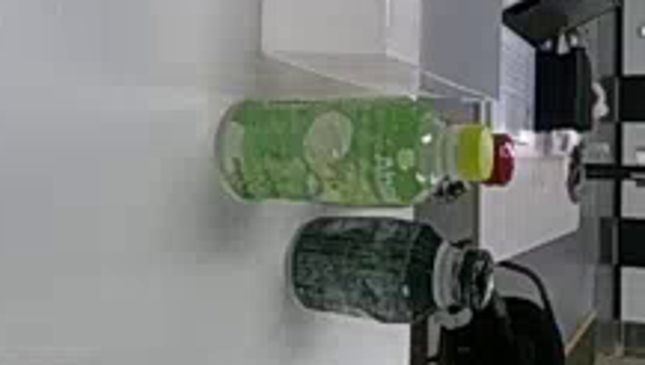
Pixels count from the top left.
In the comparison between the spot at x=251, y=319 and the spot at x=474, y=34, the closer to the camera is the spot at x=251, y=319.
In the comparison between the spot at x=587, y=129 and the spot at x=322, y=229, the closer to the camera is the spot at x=322, y=229.
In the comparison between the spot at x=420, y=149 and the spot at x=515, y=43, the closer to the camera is the spot at x=420, y=149.
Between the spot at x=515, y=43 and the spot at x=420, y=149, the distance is 114cm.
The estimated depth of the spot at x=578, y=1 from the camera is 138cm.
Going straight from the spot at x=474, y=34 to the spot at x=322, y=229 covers 27cm.
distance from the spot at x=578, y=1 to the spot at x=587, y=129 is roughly 33cm
